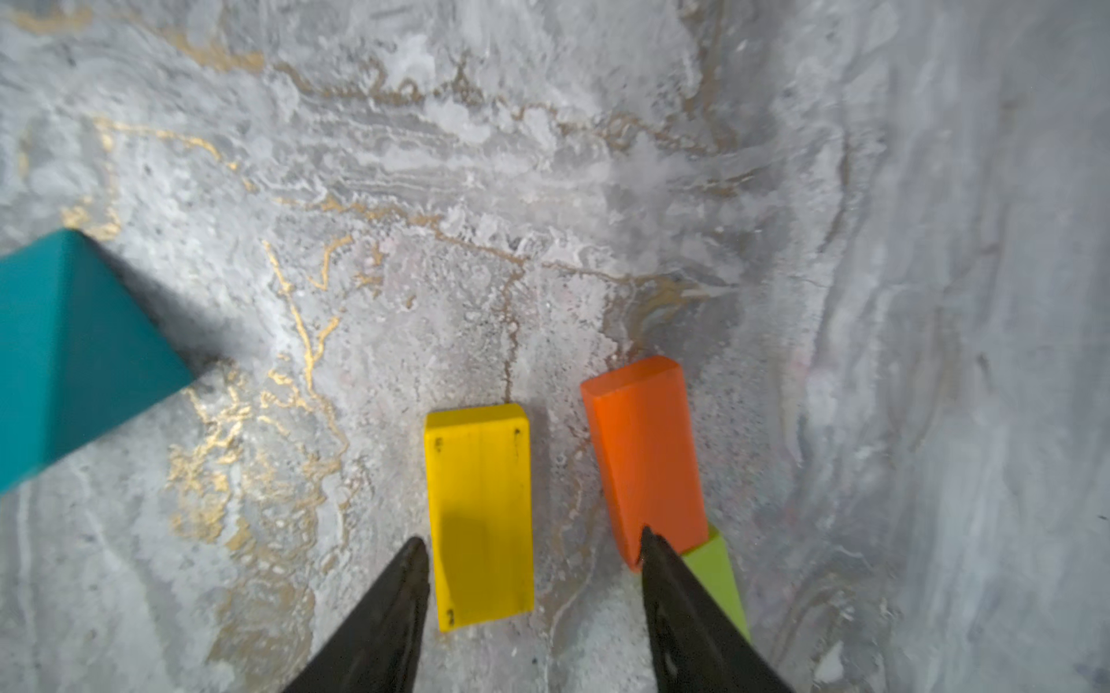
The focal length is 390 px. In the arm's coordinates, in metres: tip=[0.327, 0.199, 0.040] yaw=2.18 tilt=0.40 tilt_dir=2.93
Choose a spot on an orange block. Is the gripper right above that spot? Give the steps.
Orange block: pixel (637, 410)
Spot straight below the gripper: (520, 510)
Error right in the image: about 0.035 m
Error up in the image: about 0.027 m
Image right, in the arm's axes = (cos(yaw), sin(yaw)) = (cos(2.18), sin(2.18)) = (-0.572, 0.820)
Image up, in the arm's axes = (-sin(yaw), cos(yaw)) = (-0.820, -0.572)
Move = error right * image right + error up * image up = 0.035 * (-0.572, 0.820) + 0.027 * (-0.820, -0.572) = (-0.042, 0.013) m
New position = tip + move = (0.327, 0.199) + (-0.042, 0.013) = (0.285, 0.212) m
Length of the move = sqrt((-0.042)^2 + 0.013^2) = 0.044 m
Lined up (within 0.02 m)? 0.044 >= 0.02, so no
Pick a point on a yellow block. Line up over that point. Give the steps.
Yellow block: pixel (476, 441)
Spot straight below the gripper: (520, 510)
Error right in the image: about -0.013 m
Error up in the image: about 0.022 m
Image right, in the arm's axes = (cos(yaw), sin(yaw)) = (cos(2.18), sin(2.18)) = (-0.572, 0.820)
Image up, in the arm's axes = (-sin(yaw), cos(yaw)) = (-0.820, -0.572)
Move = error right * image right + error up * image up = -0.013 * (-0.572, 0.820) + 0.022 * (-0.820, -0.572) = (-0.011, -0.023) m
New position = tip + move = (0.327, 0.199) + (-0.011, -0.023) = (0.316, 0.176) m
Length of the move = sqrt((-0.011)^2 + (-0.023)^2) = 0.025 m
Lined up before moving (within 0.02 m)? 0.025 >= 0.02, so no
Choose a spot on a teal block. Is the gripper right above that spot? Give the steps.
Teal block: pixel (90, 364)
Spot straight below the gripper: (520, 510)
Error right in the image: about -0.087 m
Error up in the image: about 0.048 m
Image right, in the arm's axes = (cos(yaw), sin(yaw)) = (cos(2.18), sin(2.18)) = (-0.572, 0.820)
Image up, in the arm's axes = (-sin(yaw), cos(yaw)) = (-0.820, -0.572)
Move = error right * image right + error up * image up = -0.087 * (-0.572, 0.820) + 0.048 * (-0.820, -0.572) = (0.010, -0.099) m
New position = tip + move = (0.327, 0.199) + (0.010, -0.099) = (0.337, 0.100) m
Length of the move = sqrt(0.010^2 + (-0.099)^2) = 0.100 m
Lined up (within 0.02 m)? 0.100 >= 0.02, so no
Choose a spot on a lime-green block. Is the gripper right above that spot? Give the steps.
Lime-green block: pixel (707, 559)
Spot straight below the gripper: (520, 510)
Error right in the image: about 0.063 m
Error up in the image: about -0.025 m
Image right, in the arm's axes = (cos(yaw), sin(yaw)) = (cos(2.18), sin(2.18)) = (-0.572, 0.820)
Image up, in the arm's axes = (-sin(yaw), cos(yaw)) = (-0.820, -0.572)
Move = error right * image right + error up * image up = 0.063 * (-0.572, 0.820) + (-0.025) * (-0.820, -0.572) = (-0.016, 0.066) m
New position = tip + move = (0.327, 0.199) + (-0.016, 0.066) = (0.311, 0.265) m
Length of the move = sqrt((-0.016)^2 + 0.066^2) = 0.068 m
Lined up (within 0.02 m)? 0.068 >= 0.02, so no
